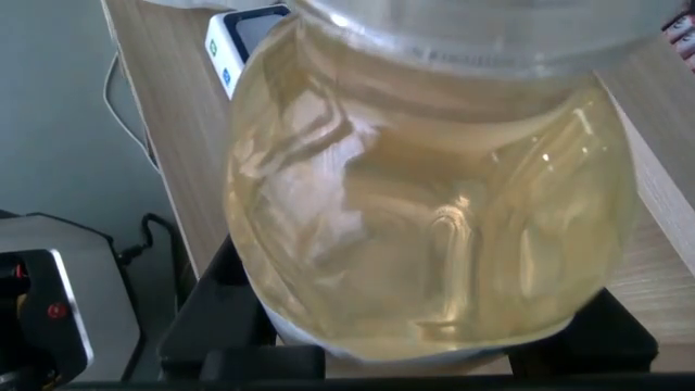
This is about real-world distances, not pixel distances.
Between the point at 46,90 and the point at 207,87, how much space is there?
3.067 feet

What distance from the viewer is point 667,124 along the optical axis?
1.047 ft

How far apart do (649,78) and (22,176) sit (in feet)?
4.21

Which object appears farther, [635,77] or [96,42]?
[96,42]

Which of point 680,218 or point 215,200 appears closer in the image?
point 680,218

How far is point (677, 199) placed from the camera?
0.879 feet

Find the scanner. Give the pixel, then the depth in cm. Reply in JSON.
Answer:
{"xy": [245, 33], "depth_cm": 42.0}

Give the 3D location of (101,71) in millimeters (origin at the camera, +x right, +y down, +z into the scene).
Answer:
(-791, -392, 1134)

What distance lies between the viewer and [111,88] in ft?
3.68

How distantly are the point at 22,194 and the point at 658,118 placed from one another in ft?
4.13

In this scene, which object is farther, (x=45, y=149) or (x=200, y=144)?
(x=45, y=149)

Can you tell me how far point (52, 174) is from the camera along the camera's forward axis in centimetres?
94.9

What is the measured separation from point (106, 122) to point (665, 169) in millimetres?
1279

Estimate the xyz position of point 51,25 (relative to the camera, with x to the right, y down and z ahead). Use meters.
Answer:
(-0.948, -0.536, 1.130)

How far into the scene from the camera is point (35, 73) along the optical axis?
104.6 centimetres

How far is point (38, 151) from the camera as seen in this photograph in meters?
0.96

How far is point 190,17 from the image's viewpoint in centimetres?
48.6

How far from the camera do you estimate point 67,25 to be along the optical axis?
115.3cm
